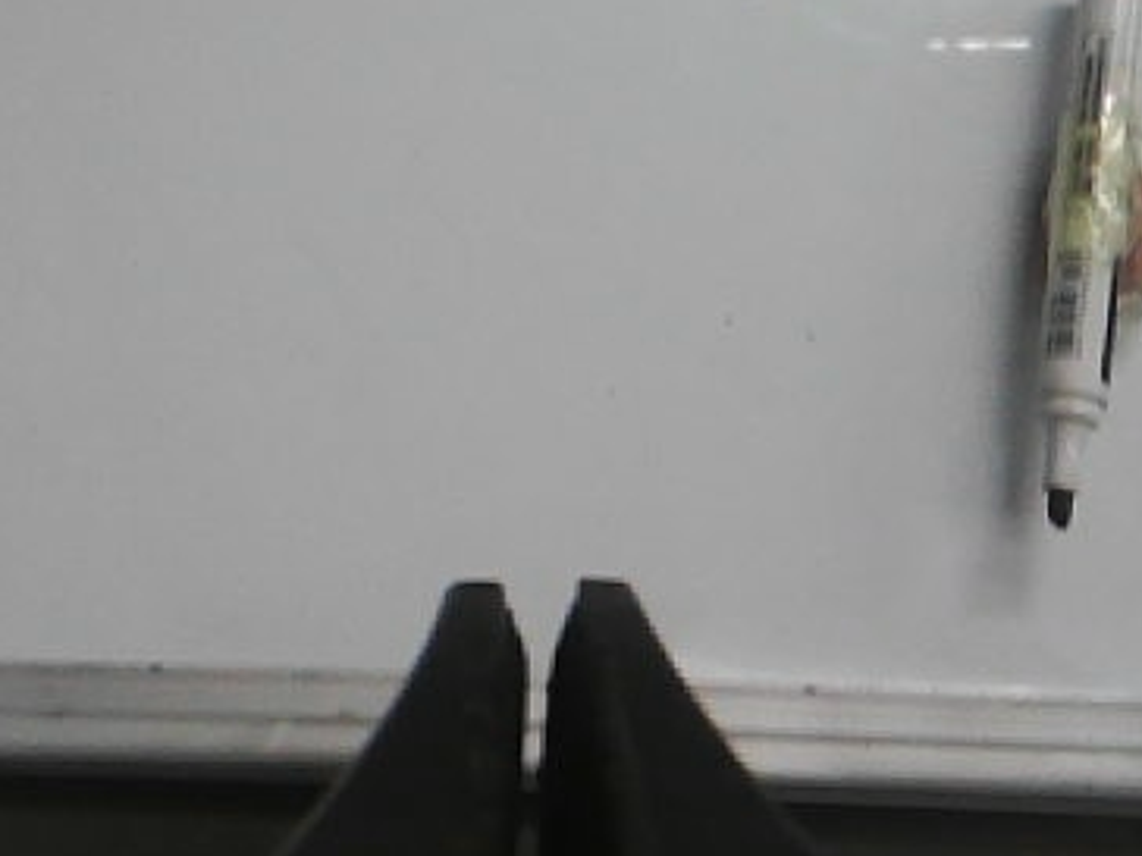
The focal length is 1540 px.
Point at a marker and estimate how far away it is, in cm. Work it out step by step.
Position in the image: (1093, 145)
Edges: (1050, 223), (1128, 229)
Span in pixels = √((1128 − 1050)² + (229 − 223)²) = 78 px
Real span ≈ 1.6 cm
Depth = focal length × real span ÷ span in pixels = 1540 × 1.6 ÷ 78 = 31.6 cm
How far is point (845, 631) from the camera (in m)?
0.327
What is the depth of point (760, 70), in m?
0.362
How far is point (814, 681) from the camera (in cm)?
32.4
